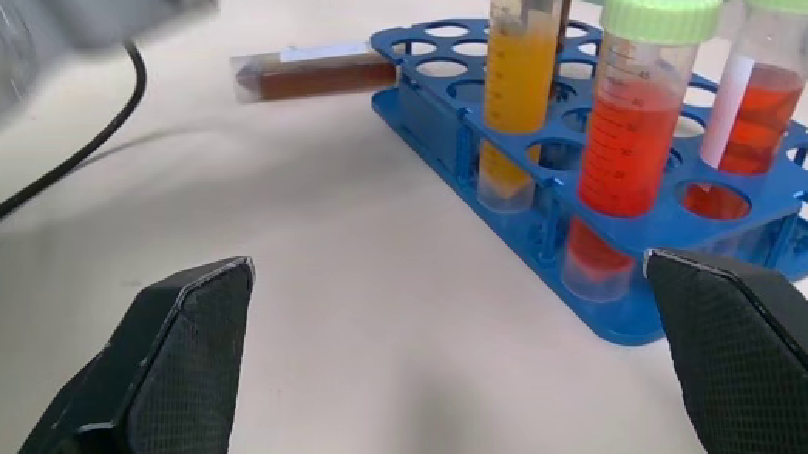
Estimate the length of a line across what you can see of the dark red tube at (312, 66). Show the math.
Real size ~ 3.1 cm
Edges: (311, 47), (316, 96)
Size in pixels = sqrt((316 - 311)**2 + (96 - 47)**2) = 49 px
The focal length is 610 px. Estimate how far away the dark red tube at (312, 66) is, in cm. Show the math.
Depth = focal length * real size / size in pixels = 610 * 3.1 / 49 = 38.6 cm
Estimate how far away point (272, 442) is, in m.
0.19
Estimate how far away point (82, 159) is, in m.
0.32
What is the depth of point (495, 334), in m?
0.23
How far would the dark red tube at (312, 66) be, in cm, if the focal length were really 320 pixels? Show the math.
Depth = focal length * real size / size in pixels = 320 * 3.1 / 49 = 20.2 cm
